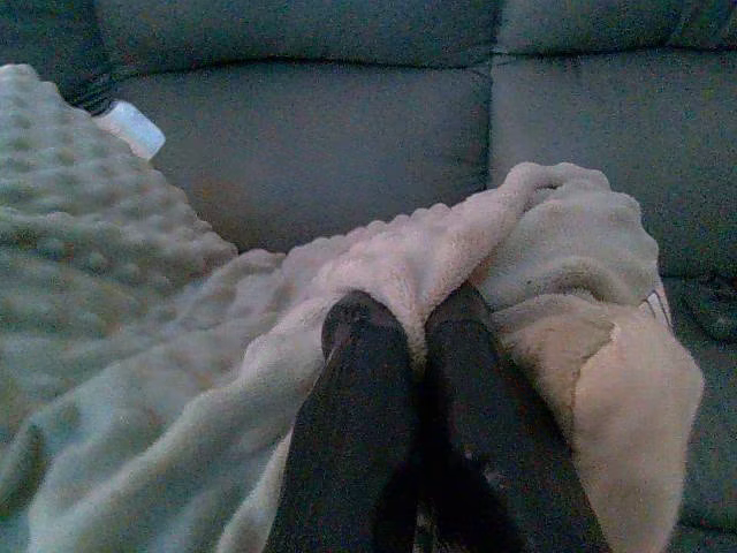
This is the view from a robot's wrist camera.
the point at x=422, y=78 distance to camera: 0.614m
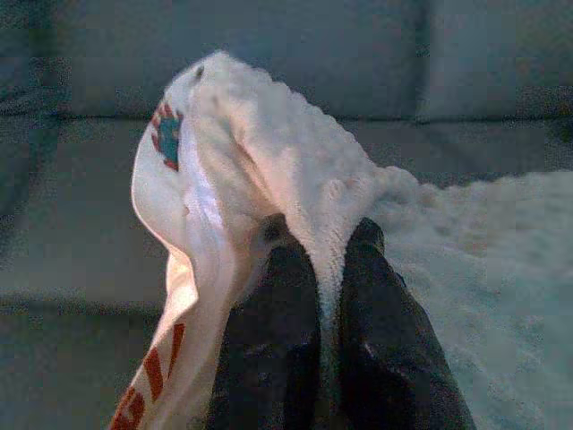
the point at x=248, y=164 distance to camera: 0.124m
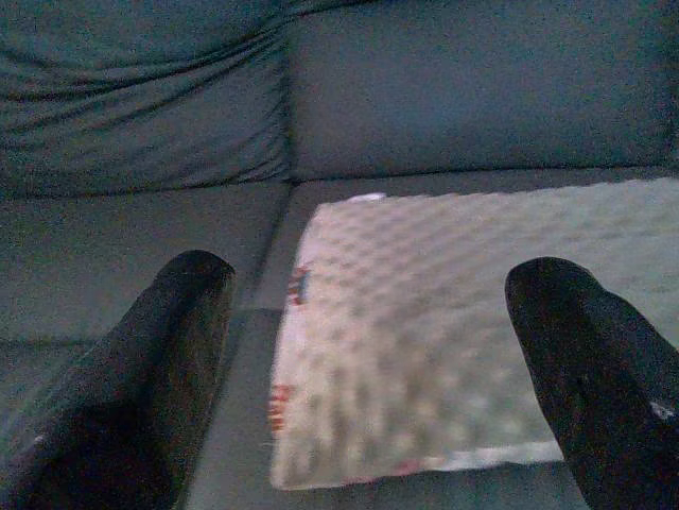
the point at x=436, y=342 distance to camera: 0.245m
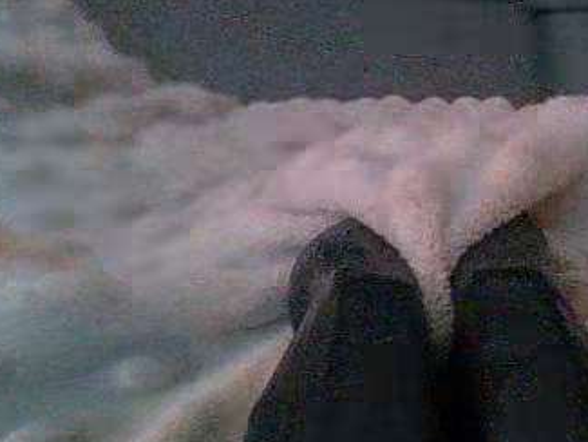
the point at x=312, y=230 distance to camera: 0.104m
